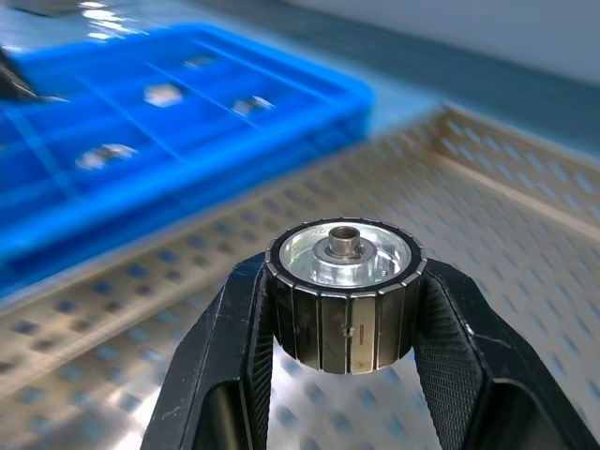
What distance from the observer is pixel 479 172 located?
0.910 feet

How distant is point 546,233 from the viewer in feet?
0.755

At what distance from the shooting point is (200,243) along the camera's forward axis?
0.180 meters

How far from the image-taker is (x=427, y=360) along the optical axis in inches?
3.05

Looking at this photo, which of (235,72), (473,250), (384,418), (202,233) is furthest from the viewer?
(235,72)

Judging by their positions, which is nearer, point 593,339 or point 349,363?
point 349,363

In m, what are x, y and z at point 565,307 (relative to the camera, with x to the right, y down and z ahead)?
(0.142, 0.044, 0.189)

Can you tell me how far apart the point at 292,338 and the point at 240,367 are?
0.023 meters

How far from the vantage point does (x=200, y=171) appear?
0.584 ft

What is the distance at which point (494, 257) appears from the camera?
0.216 meters

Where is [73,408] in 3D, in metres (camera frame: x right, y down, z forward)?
(-0.092, 0.077, 0.150)

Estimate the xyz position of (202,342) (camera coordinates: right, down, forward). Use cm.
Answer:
(-1.6, 2.0, 6.3)

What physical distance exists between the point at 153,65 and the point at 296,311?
0.341 metres

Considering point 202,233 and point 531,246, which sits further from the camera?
point 531,246

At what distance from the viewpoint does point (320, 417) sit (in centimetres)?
14.9

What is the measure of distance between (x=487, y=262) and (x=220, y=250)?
0.153 metres

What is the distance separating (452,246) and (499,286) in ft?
0.116

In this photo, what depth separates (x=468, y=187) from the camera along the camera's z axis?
0.265m

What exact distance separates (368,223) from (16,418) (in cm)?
16.2

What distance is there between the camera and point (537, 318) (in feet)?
0.606

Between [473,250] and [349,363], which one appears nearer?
[349,363]

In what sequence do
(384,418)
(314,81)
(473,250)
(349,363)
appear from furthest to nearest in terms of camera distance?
(314,81) > (473,250) > (384,418) > (349,363)

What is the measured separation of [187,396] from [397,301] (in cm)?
4.2
